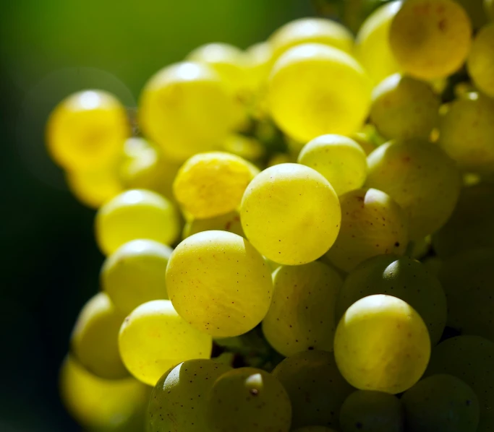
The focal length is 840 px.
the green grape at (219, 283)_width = 1.4 centimeters
